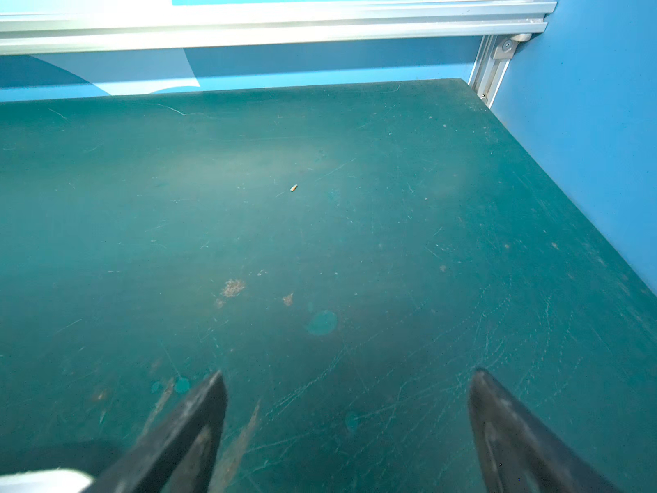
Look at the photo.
Prompt: Okay, how far behind the tiny pale crumb at (x=294, y=187) does the point at (x=442, y=144) sit? (in centimeters)
Response: 4.2 cm

Prompt: I'd like the distance from the camera to the point at (x=644, y=76). (in centimeters)
Response: 19.9 cm

Prompt: which is deeper the point at (x=251, y=406) or the point at (x=70, y=120)
Response: The point at (x=70, y=120)

